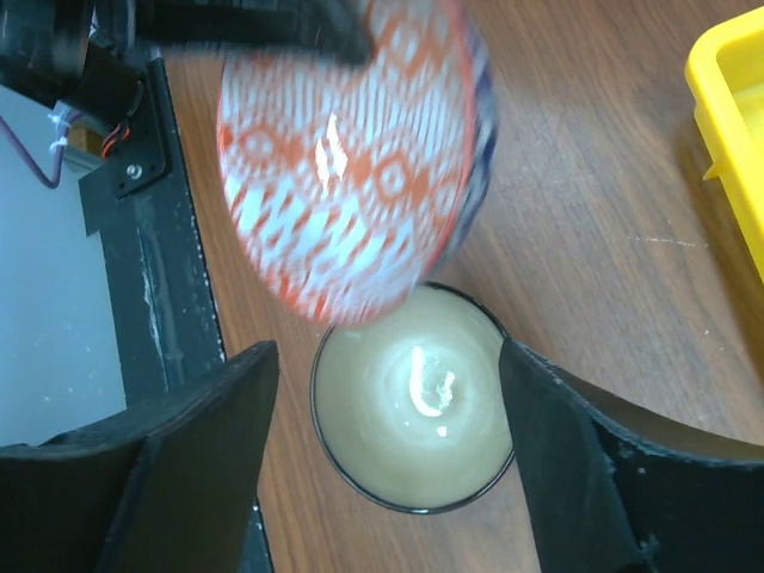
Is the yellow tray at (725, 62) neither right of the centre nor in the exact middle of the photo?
no
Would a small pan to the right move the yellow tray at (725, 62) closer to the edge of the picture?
no
